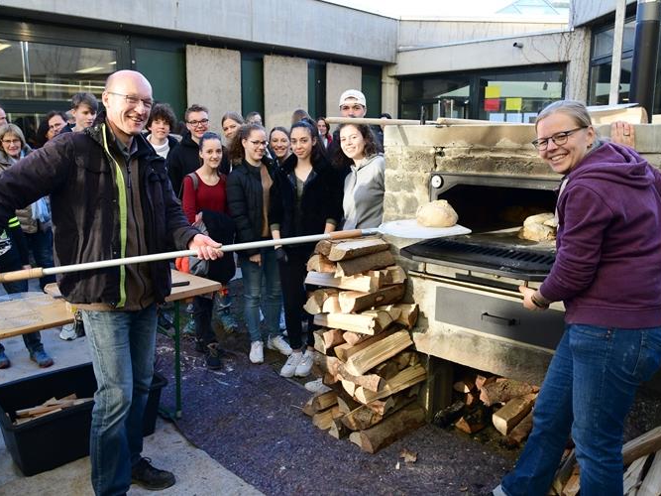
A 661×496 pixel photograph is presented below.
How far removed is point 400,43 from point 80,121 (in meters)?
10.6

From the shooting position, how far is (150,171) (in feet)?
9.08

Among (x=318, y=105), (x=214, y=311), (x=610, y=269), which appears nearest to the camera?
(x=610, y=269)

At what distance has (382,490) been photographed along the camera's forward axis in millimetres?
3046

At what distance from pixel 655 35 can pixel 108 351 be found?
12.7 feet

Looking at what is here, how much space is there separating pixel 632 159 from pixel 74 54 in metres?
8.64

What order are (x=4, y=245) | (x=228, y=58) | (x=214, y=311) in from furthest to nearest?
1. (x=228, y=58)
2. (x=214, y=311)
3. (x=4, y=245)

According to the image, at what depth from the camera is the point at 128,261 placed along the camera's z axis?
2.53m

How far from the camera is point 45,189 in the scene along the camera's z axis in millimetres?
2458

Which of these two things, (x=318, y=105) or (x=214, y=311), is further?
(x=318, y=105)

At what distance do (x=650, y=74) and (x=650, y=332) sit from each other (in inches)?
92.9

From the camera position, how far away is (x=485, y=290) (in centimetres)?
325

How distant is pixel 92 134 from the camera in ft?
8.44

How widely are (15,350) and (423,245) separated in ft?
12.7

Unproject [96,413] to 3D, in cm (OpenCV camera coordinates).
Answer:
(-113, 80, 268)

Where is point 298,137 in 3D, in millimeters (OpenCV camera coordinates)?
(-257, -892, 4520)

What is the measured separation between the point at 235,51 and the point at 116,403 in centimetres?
921

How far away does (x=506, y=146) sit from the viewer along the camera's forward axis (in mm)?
3246

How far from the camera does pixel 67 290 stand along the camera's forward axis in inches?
102

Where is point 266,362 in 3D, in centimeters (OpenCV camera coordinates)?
(-55, 97, 475)

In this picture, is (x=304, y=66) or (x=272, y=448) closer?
(x=272, y=448)

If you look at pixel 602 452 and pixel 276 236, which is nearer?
pixel 602 452

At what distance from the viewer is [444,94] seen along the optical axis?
1388cm
